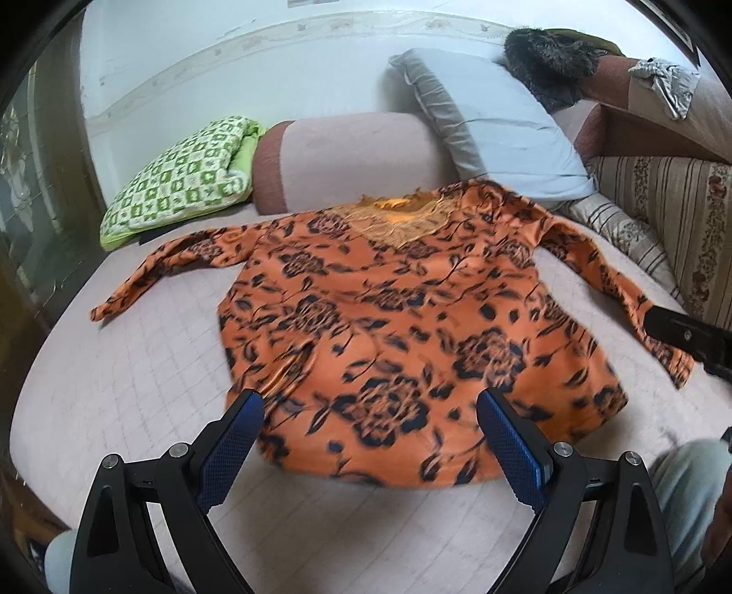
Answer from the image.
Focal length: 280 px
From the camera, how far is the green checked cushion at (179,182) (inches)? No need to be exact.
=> 22 inches.
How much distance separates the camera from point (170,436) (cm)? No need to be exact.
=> 26 centimetres.
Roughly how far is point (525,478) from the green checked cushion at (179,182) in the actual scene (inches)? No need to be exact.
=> 33 inches.
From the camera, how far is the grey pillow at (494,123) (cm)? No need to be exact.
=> 53 centimetres.
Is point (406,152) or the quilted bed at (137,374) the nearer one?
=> The quilted bed at (137,374).
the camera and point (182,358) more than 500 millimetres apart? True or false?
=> False.
